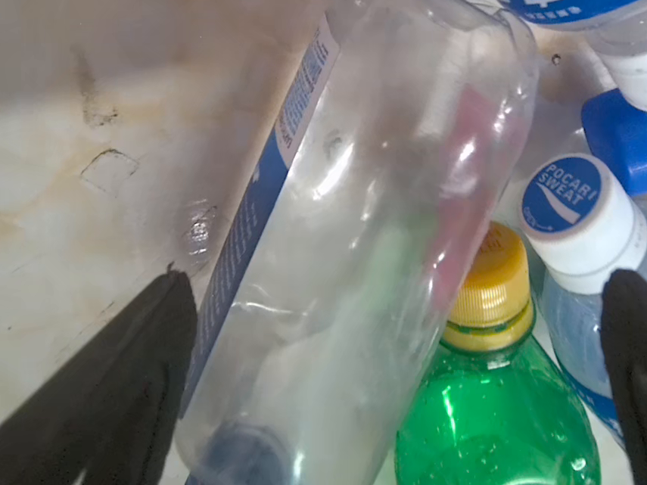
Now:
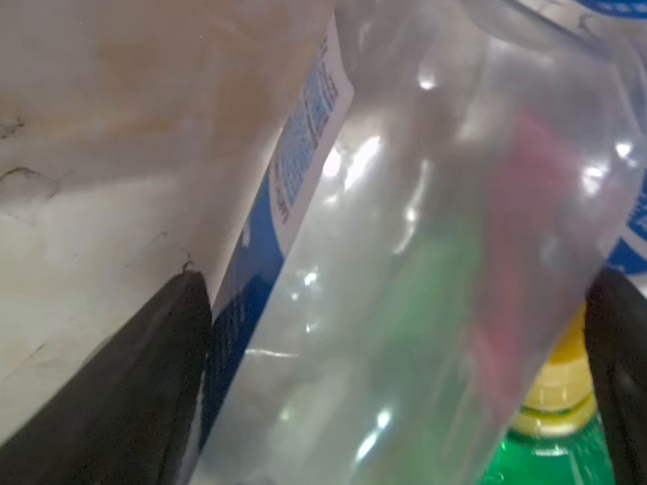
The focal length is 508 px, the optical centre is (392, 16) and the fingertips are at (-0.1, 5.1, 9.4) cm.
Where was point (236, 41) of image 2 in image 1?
[276, 52]
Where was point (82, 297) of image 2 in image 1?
[147, 259]
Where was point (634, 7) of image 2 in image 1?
[546, 15]
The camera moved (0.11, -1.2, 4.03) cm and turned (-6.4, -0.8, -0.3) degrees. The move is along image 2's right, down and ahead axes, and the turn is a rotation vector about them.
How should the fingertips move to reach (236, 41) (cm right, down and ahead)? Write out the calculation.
Match in image 1: (276, 52)
Lens distortion: small
Corrected for the turn = (276, 52) rotated by (6.4, 0.8, 0.3) degrees = (284, -5)
Parallax in x = 284 - 236 = 48 px
Pixels from centre = 284 - 392 = -108 px
Depth = (focal length * move right - pixels from centre * move ahead) / parallax = (508 * 0.11 - (-108) * 4.03) / 48 = (55.88 - (-435.24)) / 48 = 491.12 / 48 = 10.2 cm
Right of the camera = (x - centre x) * depth / focal length = (236 - 392) * 10.2 / 508 = -3.1 cm
Down from the camera = (y - centre y) * depth / focal length = (41 - 16) * 10.2 / 508 = 0.5 cm
Offset = (right, down, depth) - fingertips = (-3.1, 0.5, 10.2) - (-0.1, 5.1, 9.4) = (-3.0, -4.6, 0.8) cm
Between the fingers? no
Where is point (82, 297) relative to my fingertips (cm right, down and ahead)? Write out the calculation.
Match in image 1: (147, 259)
Lens distortion: small
Corrected for the turn = (147, 259) rotated by (6.4, 0.8, 0.3) degrees = (165, 190)
Parallax in y = 190 - 297 = -107 px
Pixels from centre = 190 - 16 = 174 px
Depth = (focal length * move down - pixels from centre * move ahead) / parallax = (508 * (-1.2) - 174 * 4.03) / (-107) = (-609.6 - 701.22) / (-107) = -1310.82 / (-107) = 12.3 cm
Right of the camera: about -7.5 cm
Down from the camera: about 6.4 cm
Offset = (right, down, depth) - fingertips = (-7.5, 6.4, 12.3) - (-0.1, 5.1, 9.4) = (-7.4, 1.3, 2.9) cm
Between the fingers? no
